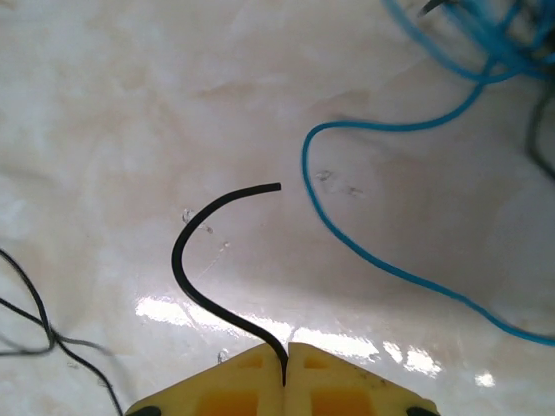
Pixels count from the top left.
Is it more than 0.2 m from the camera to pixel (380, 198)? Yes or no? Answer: no
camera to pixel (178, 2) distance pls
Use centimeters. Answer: I'd estimate 13.5 cm.
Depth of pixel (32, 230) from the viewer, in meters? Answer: 0.159 m, roughly.
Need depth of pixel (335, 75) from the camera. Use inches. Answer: Roughly 5.0 in.
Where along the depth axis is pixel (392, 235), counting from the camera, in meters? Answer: It's 0.127 m away.
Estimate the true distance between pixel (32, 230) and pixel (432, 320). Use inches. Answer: The distance is about 6.1 in.
